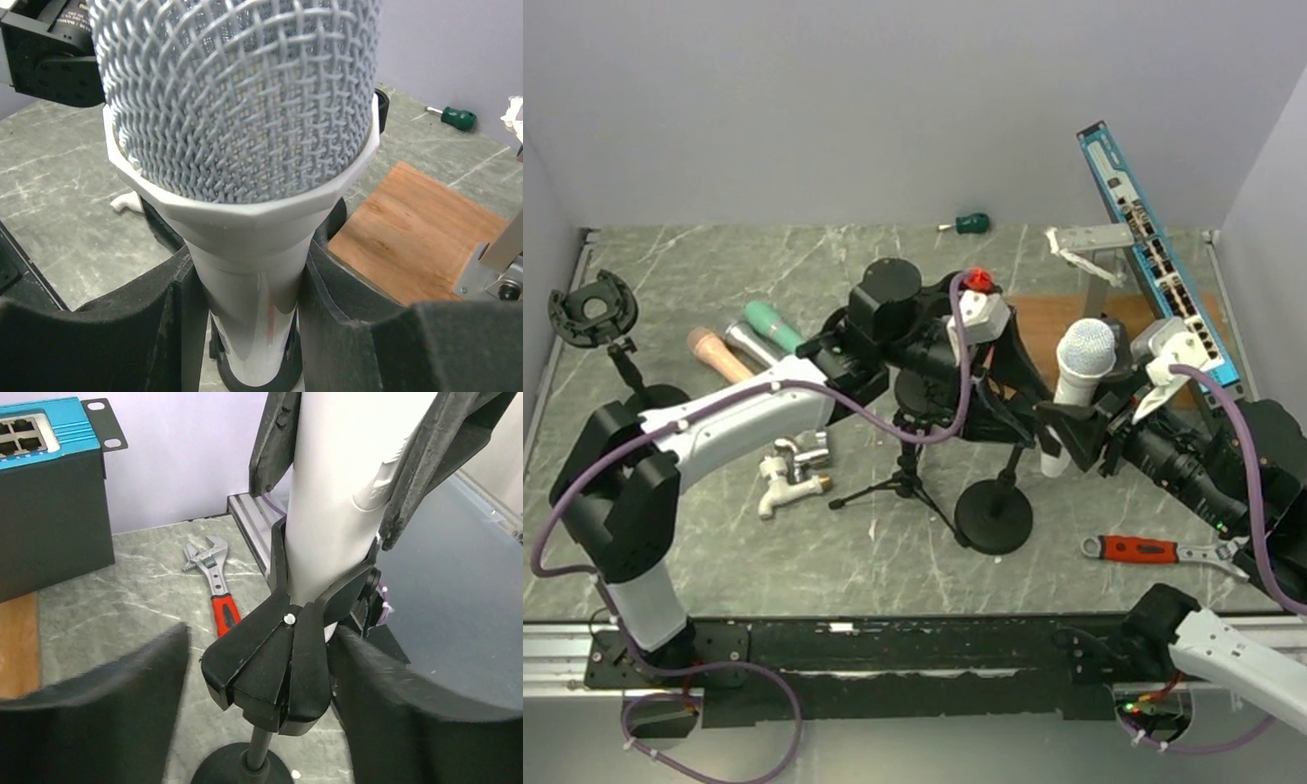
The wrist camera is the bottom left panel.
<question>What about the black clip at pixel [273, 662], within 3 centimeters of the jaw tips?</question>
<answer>no</answer>
